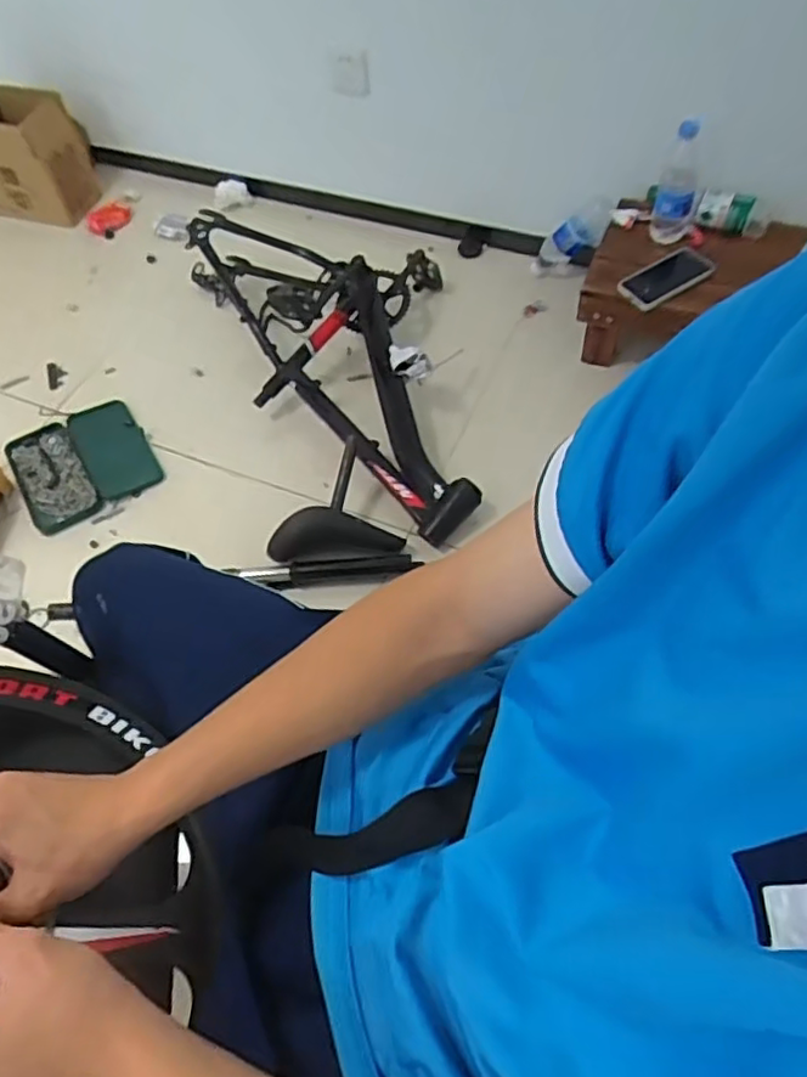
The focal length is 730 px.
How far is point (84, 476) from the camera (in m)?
1.393
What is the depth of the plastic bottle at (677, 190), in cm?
134.1
